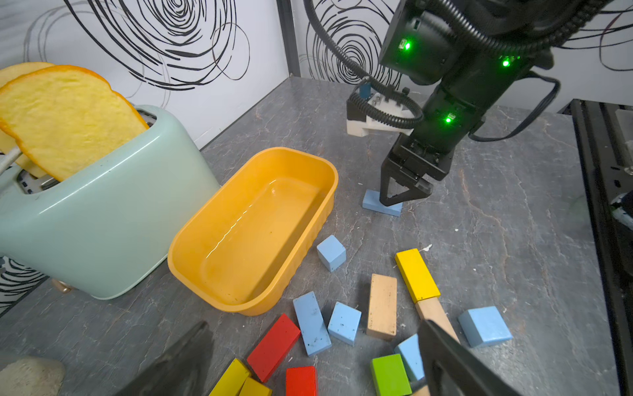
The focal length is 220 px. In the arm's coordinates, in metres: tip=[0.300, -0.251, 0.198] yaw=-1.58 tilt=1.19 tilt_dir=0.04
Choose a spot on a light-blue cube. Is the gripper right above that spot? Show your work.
Light-blue cube: at (484, 327)
Going straight down, the gripper lands at: (335, 373)
Offset right in the image ~ 0.158 m
Offset up in the image ~ 0.031 m
Image right, in the arm's axes = (cos(yaw), sin(yaw)) = (cos(-1.58), sin(-1.58)) = (-0.009, -1.000)
Image up, in the arm's axes = (-sin(yaw), cos(yaw)) = (1.000, -0.009)
Move = offset right * image right + offset up * image up = 0.158 * (-0.009, -1.000) + 0.031 * (1.000, -0.009) = (0.030, -0.158) m
Target = tip + move = (0.300, -0.251) + (0.030, -0.158) = (0.330, -0.409) m
Length of the move = sqrt(0.030**2 + (-0.158)**2) = 0.161 m
Lined up (within 0.02 m)? 0.161 >= 0.02, so no
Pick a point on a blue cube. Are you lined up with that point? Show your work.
Blue cube: at (330, 250)
Going straight down, the gripper lands at: (335, 373)
Offset right in the image ~ 0.003 m
Offset up in the image ~ 0.123 m
Image right, in the arm's axes = (cos(yaw), sin(yaw)) = (cos(-1.58), sin(-1.58)) = (-0.009, -1.000)
Image up, in the arm's axes = (-sin(yaw), cos(yaw)) = (1.000, -0.009)
Move = offset right * image right + offset up * image up = 0.003 * (-0.009, -1.000) + 0.123 * (1.000, -0.009) = (0.123, -0.004) m
Target = tip + move = (0.300, -0.251) + (0.123, -0.004) = (0.423, -0.255) m
Length of the move = sqrt(0.123**2 + (-0.004)**2) = 0.123 m
Lined up (within 0.02 m)? 0.123 >= 0.02, so no
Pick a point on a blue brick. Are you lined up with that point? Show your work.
Blue brick: at (315, 334)
Going straight down, the gripper lands at: (335, 373)
Offset right in the image ~ -0.020 m
Offset up in the image ~ 0.033 m
Image right, in the arm's axes = (cos(yaw), sin(yaw)) = (cos(-1.58), sin(-1.58)) = (-0.009, -1.000)
Image up, in the arm's axes = (-sin(yaw), cos(yaw)) = (1.000, -0.009)
Move = offset right * image right + offset up * image up = -0.020 * (-0.009, -1.000) + 0.033 * (1.000, -0.009) = (0.033, 0.020) m
Target = tip + move = (0.300, -0.251) + (0.033, 0.020) = (0.333, -0.231) m
Length of the move = sqrt(0.033**2 + 0.020**2) = 0.039 m
Lined up (within 0.02 m)? 0.039 >= 0.02, so no
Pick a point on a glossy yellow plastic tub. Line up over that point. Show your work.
Glossy yellow plastic tub: at (238, 250)
Going straight down, the gripper lands at: (335, 373)
Offset right in the image ~ -0.141 m
Offset up in the image ~ 0.146 m
Image right, in the arm's axes = (cos(yaw), sin(yaw)) = (cos(-1.58), sin(-1.58)) = (-0.009, -1.000)
Image up, in the arm's axes = (-sin(yaw), cos(yaw)) = (1.000, -0.009)
Move = offset right * image right + offset up * image up = -0.141 * (-0.009, -1.000) + 0.146 * (1.000, -0.009) = (0.147, 0.140) m
Target = tip + move = (0.300, -0.251) + (0.147, 0.140) = (0.447, -0.111) m
Length of the move = sqrt(0.147**2 + 0.140**2) = 0.203 m
Lined up before moving (within 0.02 m)? 0.203 >= 0.02, so no
